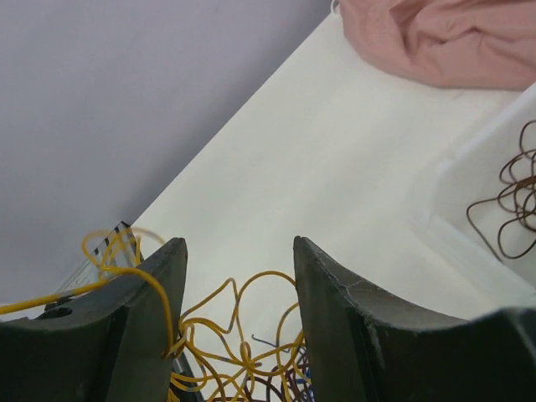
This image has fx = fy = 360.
Quick one: left or right to back the gripper off from the white bin @ [459, 182]?
left
right or left: gripper position relative to the pink cloth @ [476, 43] in the photo?
left
vertically in the picture, does the pink cloth @ [476, 43] go down or up to reach the white bin @ [459, 182]?
down
